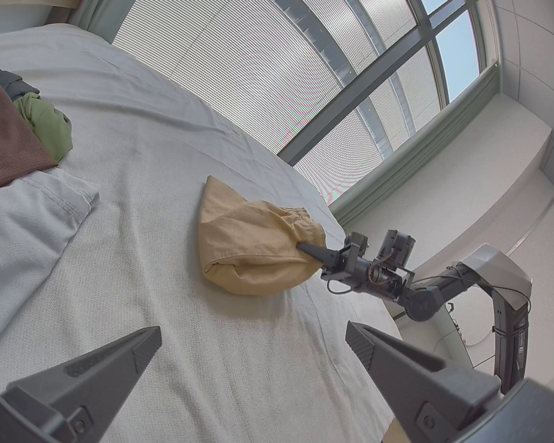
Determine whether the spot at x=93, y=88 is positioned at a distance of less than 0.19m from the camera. no
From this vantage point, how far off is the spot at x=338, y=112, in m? ~1.295m
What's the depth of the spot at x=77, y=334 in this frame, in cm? ~10.0cm
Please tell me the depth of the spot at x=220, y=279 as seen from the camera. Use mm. ~249mm
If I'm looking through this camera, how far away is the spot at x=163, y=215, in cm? ~26.5cm
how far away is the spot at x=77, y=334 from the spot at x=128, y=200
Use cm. ~18.6cm
